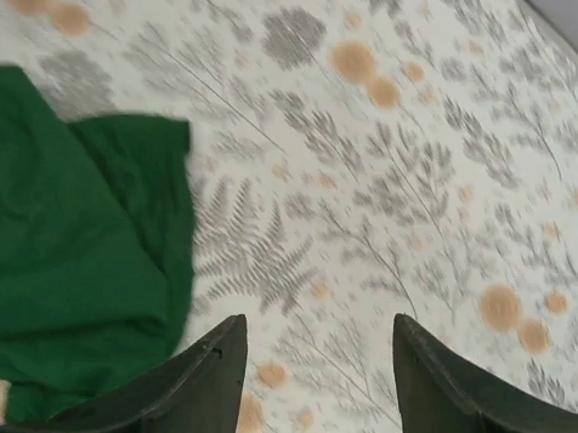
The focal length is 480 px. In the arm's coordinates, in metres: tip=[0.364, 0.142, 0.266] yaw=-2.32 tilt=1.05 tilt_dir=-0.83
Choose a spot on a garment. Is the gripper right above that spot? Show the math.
Garment: pixel (64, 218)
Spot straight below the gripper: (280, 337)
Offset right in the picture ≈ -0.164 m
Offset up in the picture ≈ 0.085 m
Picture right, in the arm's axes = (cos(yaw), sin(yaw)) = (cos(-2.32), sin(-2.32)) = (-0.681, -0.732)
Picture up, in the arm's axes = (-sin(yaw), cos(yaw)) = (0.732, -0.681)
Move = offset right × picture right + offset up × picture up = -0.164 × (-0.681, -0.732) + 0.085 × (0.732, -0.681) = (0.174, 0.062) m
Goal = tip + move = (0.364, 0.142) + (0.174, 0.062) = (0.538, 0.204) m
Distance to move = √(0.174² + 0.062²) = 0.185 m
Lined up (within 0.02 m)? 0.185 ≥ 0.02, so no
